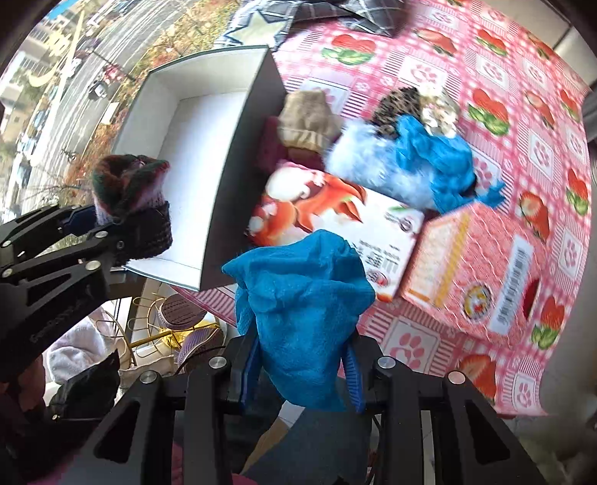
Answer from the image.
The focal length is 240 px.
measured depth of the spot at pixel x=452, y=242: 134 millimeters.
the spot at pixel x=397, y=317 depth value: 257 millimeters.
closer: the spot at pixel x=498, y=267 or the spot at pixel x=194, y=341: The spot at pixel x=498, y=267.
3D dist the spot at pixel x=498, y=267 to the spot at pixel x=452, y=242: 38 millimeters.
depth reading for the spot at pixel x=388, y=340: 251 millimeters.
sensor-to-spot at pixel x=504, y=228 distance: 108 millimeters.
